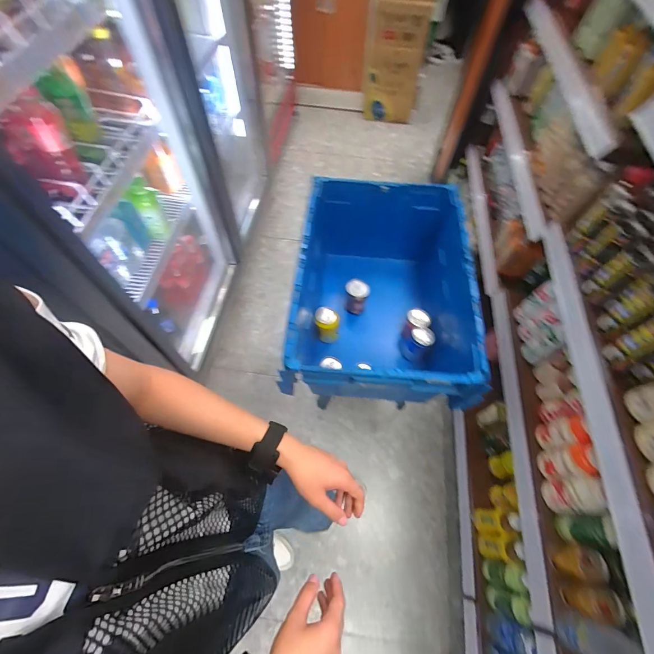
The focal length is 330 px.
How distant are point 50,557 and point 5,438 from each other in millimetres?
70

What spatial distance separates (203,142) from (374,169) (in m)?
1.396

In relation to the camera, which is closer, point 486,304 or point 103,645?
point 103,645

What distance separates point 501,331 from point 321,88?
83.38 inches

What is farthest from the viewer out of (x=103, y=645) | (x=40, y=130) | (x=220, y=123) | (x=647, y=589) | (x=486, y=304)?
(x=220, y=123)

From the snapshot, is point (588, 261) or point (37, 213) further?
point (588, 261)

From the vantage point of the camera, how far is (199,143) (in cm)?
120.3

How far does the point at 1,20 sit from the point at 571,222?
1226 millimetres

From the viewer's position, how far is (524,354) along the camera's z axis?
988 millimetres

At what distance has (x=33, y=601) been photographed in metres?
0.172

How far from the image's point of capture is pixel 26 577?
6.72 inches

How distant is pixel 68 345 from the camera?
0.231 m

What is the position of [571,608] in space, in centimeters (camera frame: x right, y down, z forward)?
(50.4, 58.1, 68.5)

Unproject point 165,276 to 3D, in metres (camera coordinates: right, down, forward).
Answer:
(-0.600, -0.189, 1.234)

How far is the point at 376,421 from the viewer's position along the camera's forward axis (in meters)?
1.303

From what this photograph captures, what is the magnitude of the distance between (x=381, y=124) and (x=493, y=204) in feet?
4.412

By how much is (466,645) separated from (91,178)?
1655mm

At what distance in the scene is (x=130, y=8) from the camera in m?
0.803

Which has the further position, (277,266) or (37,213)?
(277,266)

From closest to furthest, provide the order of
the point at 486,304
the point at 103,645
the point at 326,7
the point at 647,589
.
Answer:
the point at 103,645, the point at 647,589, the point at 486,304, the point at 326,7

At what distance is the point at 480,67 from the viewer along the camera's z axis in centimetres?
133.1

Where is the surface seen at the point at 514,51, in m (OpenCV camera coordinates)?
(0.619, -0.912, 1.098)

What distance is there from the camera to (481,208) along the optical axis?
136.9cm
